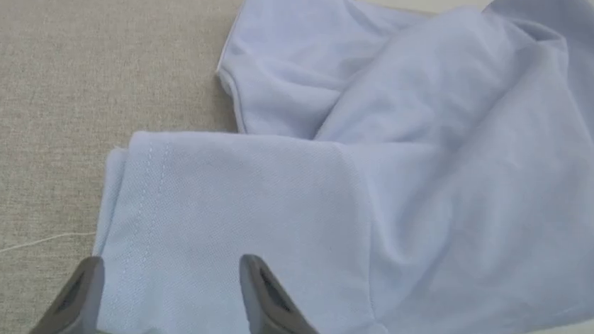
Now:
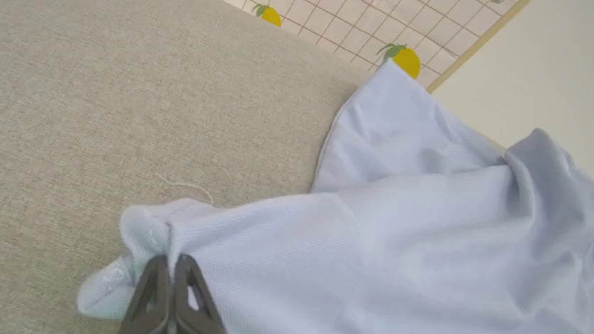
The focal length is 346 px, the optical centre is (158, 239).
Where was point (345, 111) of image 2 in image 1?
[228, 53]
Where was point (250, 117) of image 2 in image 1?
[100, 113]
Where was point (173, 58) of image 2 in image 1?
out of view
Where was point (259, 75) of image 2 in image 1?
[107, 54]
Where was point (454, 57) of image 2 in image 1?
out of view
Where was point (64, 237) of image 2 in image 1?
out of view
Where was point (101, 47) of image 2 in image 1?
out of view
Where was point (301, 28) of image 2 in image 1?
out of view
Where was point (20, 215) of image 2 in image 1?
out of view
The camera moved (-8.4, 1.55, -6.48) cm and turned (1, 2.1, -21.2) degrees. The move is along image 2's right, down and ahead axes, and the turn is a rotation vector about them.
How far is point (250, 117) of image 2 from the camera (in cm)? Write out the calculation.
In image 1: (100, 113)
Lens distortion: small
Without the rotation = (100, 113) rotated by (-1, -2.1, 21.2) degrees = (136, 104)
Shift in x = 136 - 250 = -114 px
Pixels from centre = 136 - 158 = -22 px
Depth = (focal length · move right - pixels from centre · move ahead) / shift = (346 · (-8.4) - (-22) · (-6.48)) / (-114) = (-2906.4 - 142.56) / (-114) = -3048.96 / (-114) = 26.7 cm
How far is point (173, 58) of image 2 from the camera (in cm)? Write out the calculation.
In image 1: out of view, so can't triangulate
Estimated depth ≈ 28.1 cm
